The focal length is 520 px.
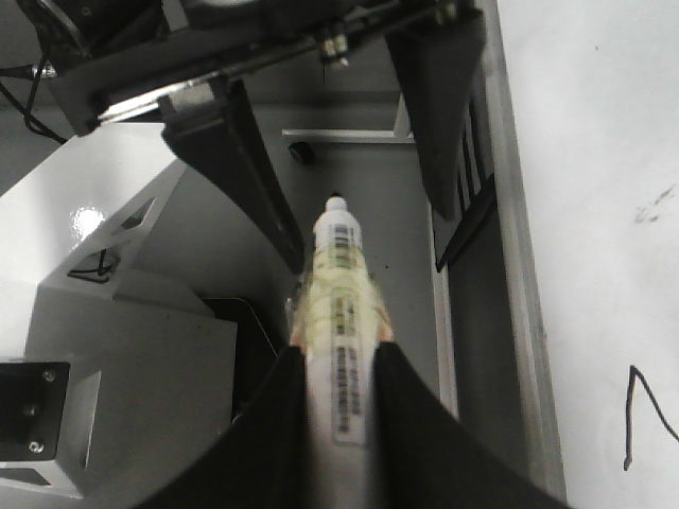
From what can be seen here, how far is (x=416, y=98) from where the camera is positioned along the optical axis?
17.8cm

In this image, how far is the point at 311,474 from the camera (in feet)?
0.277

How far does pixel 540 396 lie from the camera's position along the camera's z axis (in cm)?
30.7

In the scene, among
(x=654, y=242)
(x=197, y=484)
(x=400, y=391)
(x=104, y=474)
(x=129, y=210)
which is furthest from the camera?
(x=104, y=474)

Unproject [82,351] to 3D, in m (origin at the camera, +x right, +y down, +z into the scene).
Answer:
(-0.279, 0.115, 0.559)

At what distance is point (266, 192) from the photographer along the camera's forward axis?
0.581 feet

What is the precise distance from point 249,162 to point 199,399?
2.356ft

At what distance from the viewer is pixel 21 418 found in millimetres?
396

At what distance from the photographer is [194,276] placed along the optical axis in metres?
1.226

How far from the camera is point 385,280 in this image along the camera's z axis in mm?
1194

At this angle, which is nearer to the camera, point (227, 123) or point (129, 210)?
point (227, 123)

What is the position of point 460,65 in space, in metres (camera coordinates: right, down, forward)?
(0.037, -0.057, 0.167)

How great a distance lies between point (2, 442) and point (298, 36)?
1.280 ft

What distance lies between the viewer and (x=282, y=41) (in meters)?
0.171

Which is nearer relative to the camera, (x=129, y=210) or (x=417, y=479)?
(x=417, y=479)

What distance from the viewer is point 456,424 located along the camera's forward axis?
3.24 inches

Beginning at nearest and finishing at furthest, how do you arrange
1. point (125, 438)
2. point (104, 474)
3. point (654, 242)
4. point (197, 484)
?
1. point (197, 484)
2. point (654, 242)
3. point (104, 474)
4. point (125, 438)

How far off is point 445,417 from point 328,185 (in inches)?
47.95

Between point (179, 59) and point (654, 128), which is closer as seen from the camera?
point (179, 59)

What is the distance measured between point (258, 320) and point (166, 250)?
1.119 feet

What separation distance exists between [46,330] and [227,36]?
1.495 ft

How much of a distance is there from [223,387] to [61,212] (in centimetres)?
49.7

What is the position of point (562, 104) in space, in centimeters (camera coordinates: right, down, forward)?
(14.3, -9.1, 34.1)
